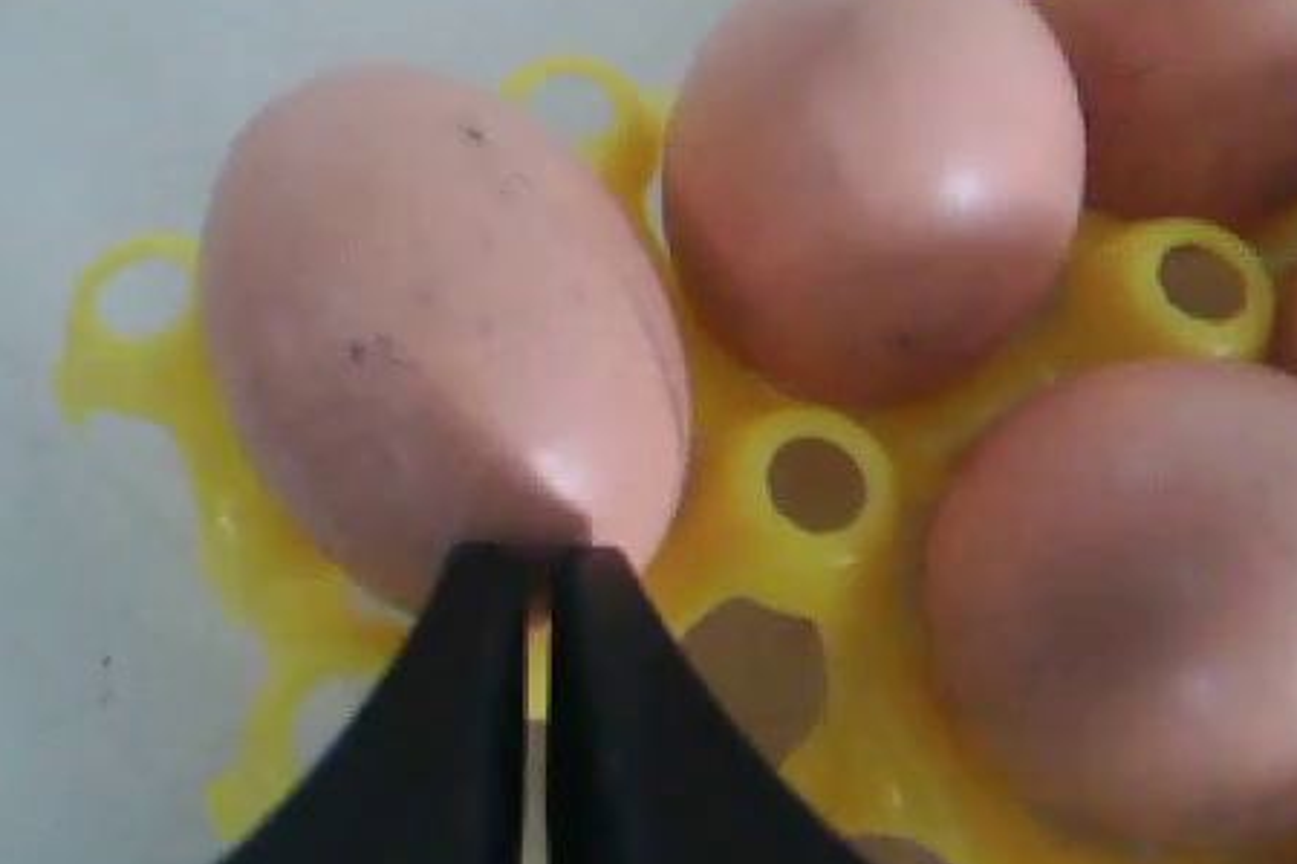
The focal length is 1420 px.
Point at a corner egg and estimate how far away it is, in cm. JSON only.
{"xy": [434, 319], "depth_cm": 11.9}
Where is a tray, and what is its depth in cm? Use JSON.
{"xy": [1081, 290], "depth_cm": 15.1}
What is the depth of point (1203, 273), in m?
0.150
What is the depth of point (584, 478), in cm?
11.9
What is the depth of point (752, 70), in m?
0.138
